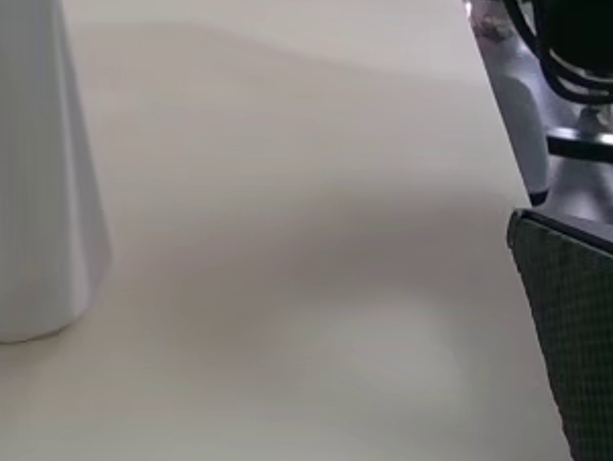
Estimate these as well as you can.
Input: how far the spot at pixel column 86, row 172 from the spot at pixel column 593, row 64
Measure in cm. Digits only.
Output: 24.5
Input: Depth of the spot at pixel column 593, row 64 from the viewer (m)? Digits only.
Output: 0.400
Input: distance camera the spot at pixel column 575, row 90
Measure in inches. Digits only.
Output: 18.4
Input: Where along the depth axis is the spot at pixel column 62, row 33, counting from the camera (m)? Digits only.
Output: 0.274
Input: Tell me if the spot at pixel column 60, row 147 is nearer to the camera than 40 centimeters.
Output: Yes
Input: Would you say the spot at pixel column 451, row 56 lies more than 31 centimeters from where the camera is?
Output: Yes
